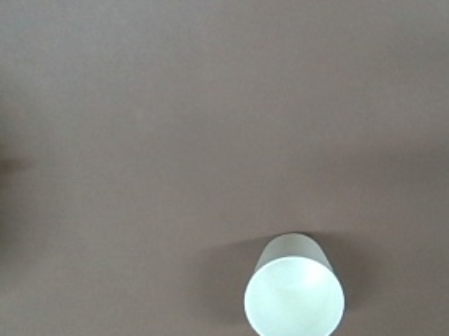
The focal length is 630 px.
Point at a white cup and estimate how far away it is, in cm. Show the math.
Pixel: (293, 299)
Opposite edges: (254, 273), (342, 314)
Size in pixels = √((342 − 254)² + (314 − 273)²) = 97 px
Physical size ≈ 7.5 cm
Depth = focal length × physical size / size in pixels = 630 × 7.5 / 97 = 48.7 cm
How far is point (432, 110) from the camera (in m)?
0.53
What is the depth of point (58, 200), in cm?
55.8
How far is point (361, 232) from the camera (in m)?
0.55
